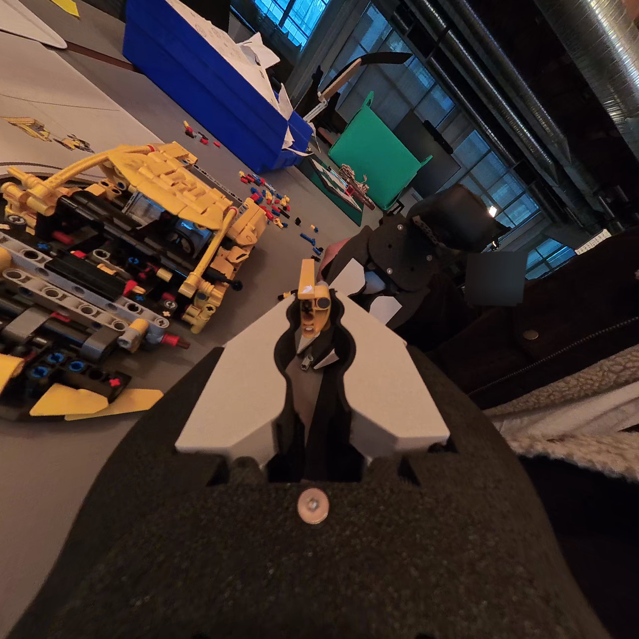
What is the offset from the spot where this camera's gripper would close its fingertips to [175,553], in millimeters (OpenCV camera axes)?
(-23, 53, -109)

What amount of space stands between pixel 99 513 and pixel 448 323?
1.399ft

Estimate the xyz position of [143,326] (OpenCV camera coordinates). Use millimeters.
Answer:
(-96, 4, 145)

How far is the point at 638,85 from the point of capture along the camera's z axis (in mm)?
2392

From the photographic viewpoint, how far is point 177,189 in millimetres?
172

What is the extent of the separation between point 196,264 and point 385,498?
0.569ft

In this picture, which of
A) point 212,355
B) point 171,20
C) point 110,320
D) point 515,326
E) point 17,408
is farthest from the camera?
point 171,20

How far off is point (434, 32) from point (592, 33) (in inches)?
127.26

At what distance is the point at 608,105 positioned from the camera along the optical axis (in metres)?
2.681

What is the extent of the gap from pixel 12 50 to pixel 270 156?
294 millimetres

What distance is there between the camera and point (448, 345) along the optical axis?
1.249 feet

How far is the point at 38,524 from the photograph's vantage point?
10.0 centimetres

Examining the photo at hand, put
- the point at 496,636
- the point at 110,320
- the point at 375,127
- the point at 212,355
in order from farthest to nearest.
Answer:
1. the point at 375,127
2. the point at 110,320
3. the point at 212,355
4. the point at 496,636

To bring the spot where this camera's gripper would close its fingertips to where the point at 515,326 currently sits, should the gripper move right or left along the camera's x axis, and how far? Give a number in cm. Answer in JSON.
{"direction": "right", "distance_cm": 23.6}

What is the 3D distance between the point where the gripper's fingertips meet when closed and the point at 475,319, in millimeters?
354

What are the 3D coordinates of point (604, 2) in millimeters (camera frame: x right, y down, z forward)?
(2321, -2581, 2183)

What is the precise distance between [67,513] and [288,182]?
60.8 centimetres

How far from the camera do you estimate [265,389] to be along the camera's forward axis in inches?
3.07

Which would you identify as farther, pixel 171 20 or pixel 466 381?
pixel 171 20

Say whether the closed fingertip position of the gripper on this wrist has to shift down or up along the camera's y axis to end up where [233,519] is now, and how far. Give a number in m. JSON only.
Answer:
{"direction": "down", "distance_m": 0.050}

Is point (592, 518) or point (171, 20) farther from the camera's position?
point (171, 20)

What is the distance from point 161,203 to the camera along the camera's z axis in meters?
0.157

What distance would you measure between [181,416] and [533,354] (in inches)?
13.44

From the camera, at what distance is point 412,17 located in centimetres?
491.4

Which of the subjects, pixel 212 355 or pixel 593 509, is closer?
pixel 212 355

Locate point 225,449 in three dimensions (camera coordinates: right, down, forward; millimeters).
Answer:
(-22, 30, 63)

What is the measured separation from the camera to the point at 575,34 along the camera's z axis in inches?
93.78
